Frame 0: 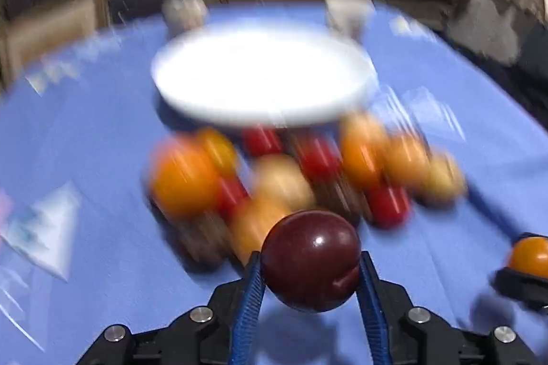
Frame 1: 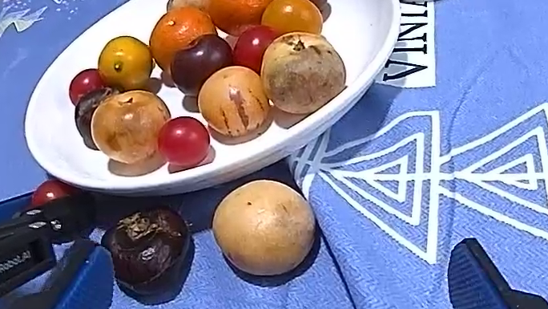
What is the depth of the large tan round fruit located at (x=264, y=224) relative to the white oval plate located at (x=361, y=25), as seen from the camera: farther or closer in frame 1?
closer
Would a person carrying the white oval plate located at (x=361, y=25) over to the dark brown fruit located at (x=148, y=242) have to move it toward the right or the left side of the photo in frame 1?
left
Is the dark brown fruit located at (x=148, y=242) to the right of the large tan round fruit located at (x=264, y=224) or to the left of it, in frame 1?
left
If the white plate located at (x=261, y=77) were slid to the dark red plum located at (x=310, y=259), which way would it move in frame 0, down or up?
down
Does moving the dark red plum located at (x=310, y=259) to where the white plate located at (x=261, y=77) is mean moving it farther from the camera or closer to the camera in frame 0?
farther
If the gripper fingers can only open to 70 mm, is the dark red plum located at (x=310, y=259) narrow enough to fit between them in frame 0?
yes
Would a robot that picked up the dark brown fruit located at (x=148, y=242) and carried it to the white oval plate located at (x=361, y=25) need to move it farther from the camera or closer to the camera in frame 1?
farther
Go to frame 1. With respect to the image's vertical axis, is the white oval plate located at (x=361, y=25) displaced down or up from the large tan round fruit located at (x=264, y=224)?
up
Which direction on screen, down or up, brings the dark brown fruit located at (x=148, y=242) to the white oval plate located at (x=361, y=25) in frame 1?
up
